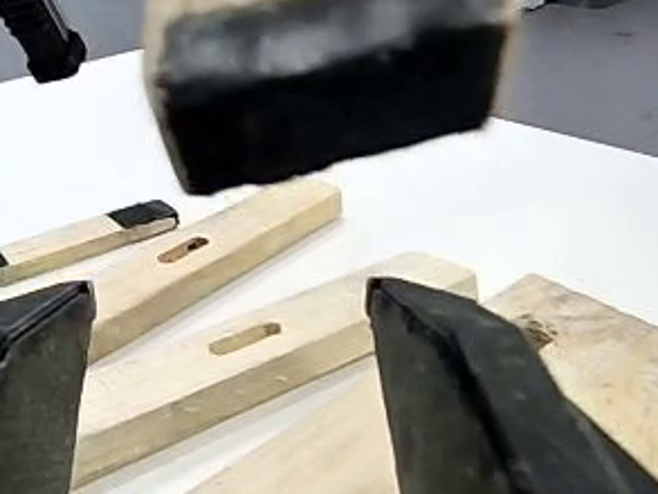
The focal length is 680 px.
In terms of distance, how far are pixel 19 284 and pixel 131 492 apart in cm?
14.6

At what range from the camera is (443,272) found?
316 millimetres

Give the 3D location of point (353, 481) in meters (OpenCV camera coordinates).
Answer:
(0.007, 0.071, 0.206)

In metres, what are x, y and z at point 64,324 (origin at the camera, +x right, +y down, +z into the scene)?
(-0.035, 0.010, 0.086)

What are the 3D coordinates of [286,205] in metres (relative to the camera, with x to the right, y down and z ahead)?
(-0.024, -0.023, 0.374)

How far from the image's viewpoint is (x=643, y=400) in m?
0.247

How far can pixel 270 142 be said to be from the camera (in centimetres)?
5.9

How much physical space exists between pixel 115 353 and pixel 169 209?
4.68 inches

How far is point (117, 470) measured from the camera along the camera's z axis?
24.0 centimetres

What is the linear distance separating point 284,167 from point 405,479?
1.84 inches

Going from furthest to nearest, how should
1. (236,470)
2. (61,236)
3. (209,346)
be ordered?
(61,236), (209,346), (236,470)

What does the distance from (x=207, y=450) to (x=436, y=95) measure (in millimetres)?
219

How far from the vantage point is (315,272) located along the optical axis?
355 millimetres

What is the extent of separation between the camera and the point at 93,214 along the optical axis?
1.344 feet

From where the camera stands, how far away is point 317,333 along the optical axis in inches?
10.82

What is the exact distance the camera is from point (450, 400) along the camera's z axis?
0.072 meters

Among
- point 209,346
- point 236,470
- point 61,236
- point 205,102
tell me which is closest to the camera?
point 205,102

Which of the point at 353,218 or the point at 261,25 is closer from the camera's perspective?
the point at 261,25

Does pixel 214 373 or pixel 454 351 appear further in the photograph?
pixel 214 373

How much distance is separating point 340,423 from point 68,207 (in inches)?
10.45

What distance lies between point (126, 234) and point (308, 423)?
18.2 centimetres

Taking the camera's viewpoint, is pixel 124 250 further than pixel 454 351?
Yes

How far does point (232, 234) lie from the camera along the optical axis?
0.344 meters
